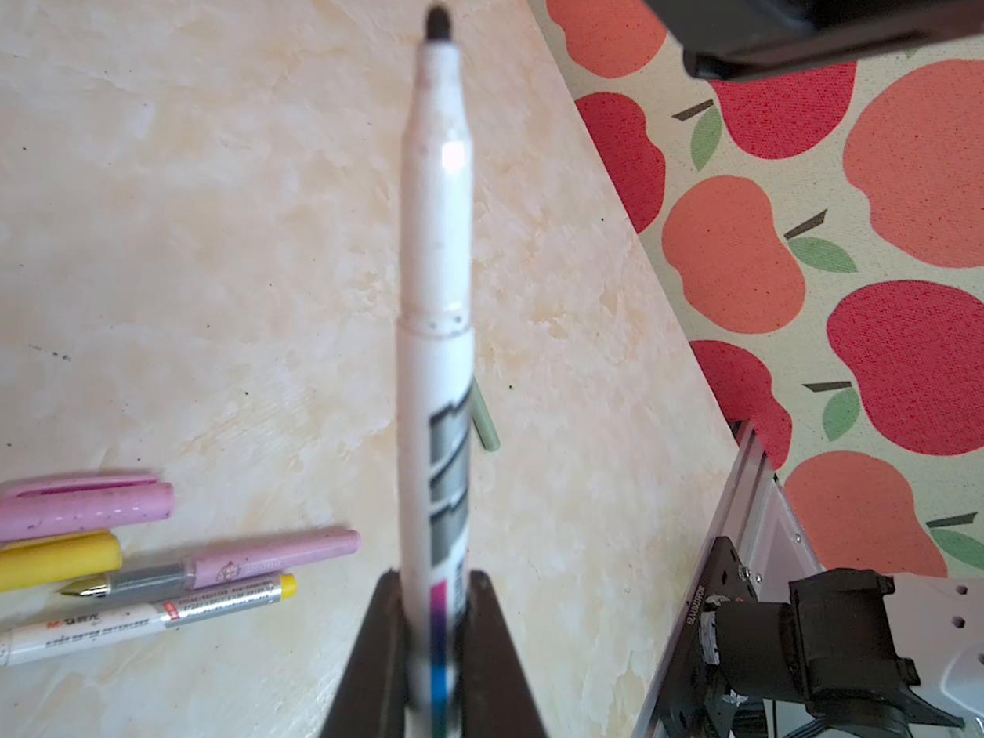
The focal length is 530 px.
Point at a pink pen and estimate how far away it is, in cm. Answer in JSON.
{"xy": [256, 558], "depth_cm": 22.5}
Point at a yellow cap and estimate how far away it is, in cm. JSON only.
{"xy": [78, 555], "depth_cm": 18.5}
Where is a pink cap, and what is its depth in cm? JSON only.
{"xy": [78, 503], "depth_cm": 19.0}
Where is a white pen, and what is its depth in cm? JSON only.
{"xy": [434, 330], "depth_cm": 6.3}
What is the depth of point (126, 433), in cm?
21.7
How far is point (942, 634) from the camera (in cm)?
31.5
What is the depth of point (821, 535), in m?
0.66
